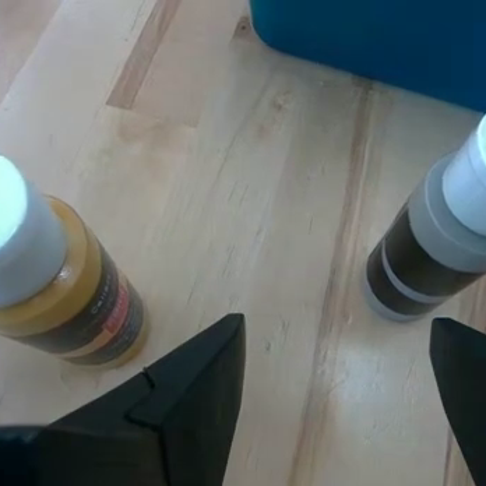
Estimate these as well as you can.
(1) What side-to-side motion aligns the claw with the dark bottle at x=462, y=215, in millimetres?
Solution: 30 mm right
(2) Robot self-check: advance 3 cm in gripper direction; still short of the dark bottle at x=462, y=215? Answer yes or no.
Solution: No
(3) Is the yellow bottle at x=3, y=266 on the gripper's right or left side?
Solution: Left
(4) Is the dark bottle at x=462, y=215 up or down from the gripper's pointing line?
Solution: Up
